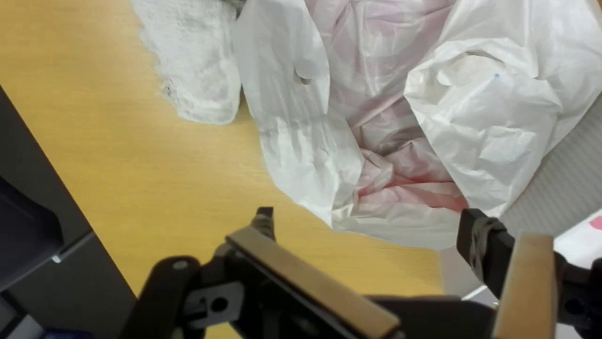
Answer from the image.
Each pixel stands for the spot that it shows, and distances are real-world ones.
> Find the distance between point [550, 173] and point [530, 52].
12.2 centimetres
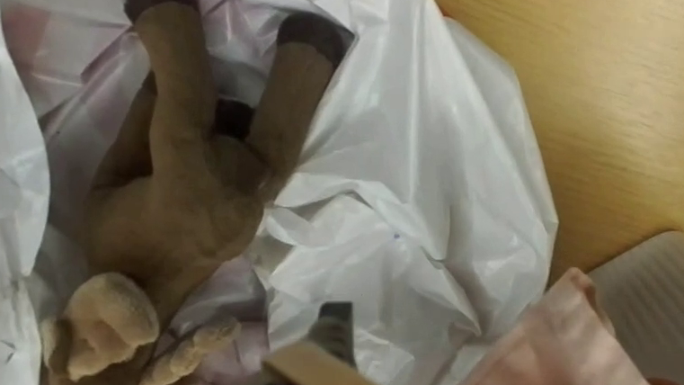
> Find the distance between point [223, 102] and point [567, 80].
17.5 centimetres
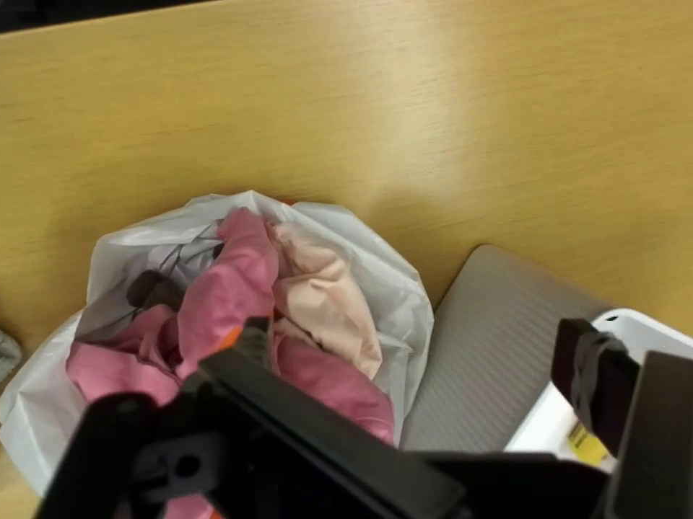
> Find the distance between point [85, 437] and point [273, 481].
3.4 centimetres
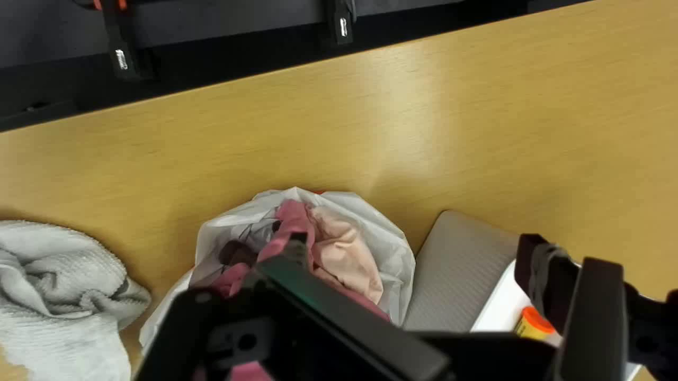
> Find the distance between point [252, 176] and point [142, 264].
16.8 centimetres
